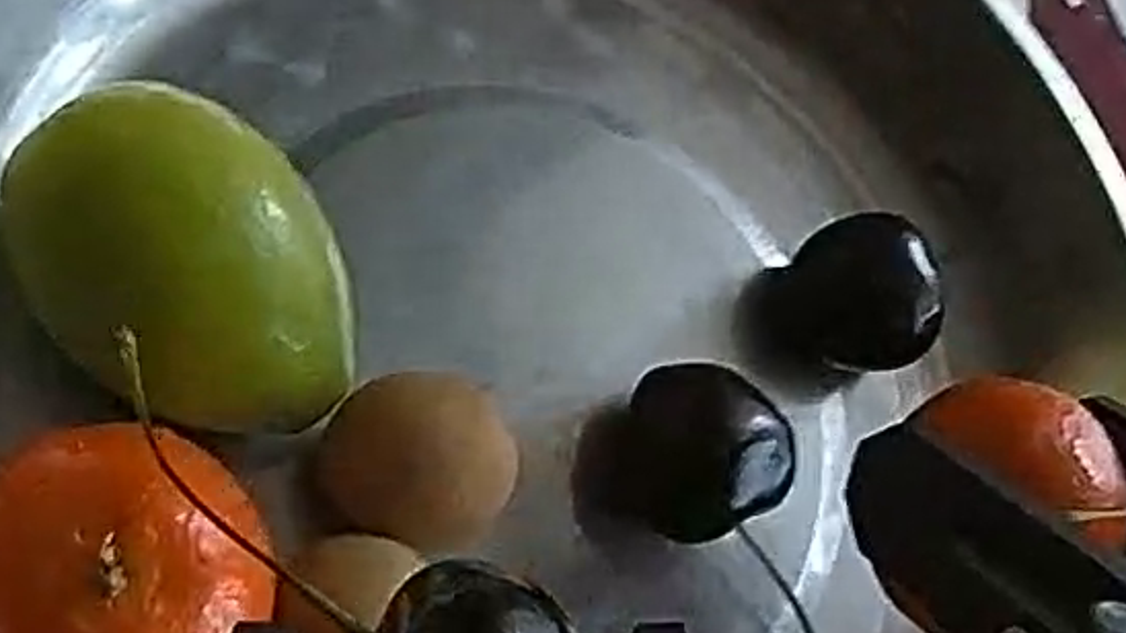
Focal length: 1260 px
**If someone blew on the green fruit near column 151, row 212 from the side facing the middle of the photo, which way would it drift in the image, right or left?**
left

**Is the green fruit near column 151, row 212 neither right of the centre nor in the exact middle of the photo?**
yes

